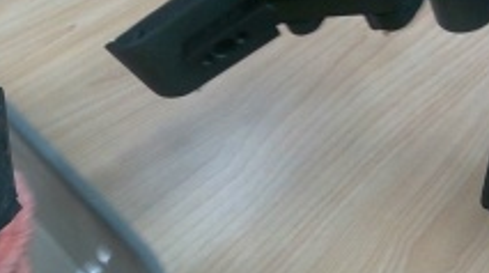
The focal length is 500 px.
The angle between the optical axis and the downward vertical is 36 deg.
